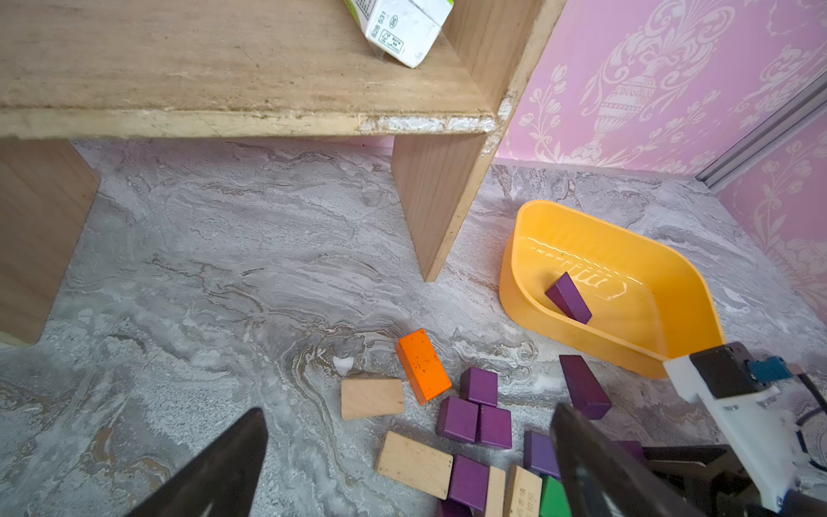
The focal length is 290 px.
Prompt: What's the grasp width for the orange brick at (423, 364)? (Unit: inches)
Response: 1.4

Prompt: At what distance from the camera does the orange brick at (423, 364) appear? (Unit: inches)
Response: 11.1

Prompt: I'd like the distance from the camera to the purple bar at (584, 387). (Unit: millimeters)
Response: 313

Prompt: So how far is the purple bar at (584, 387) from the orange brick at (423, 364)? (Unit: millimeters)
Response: 181

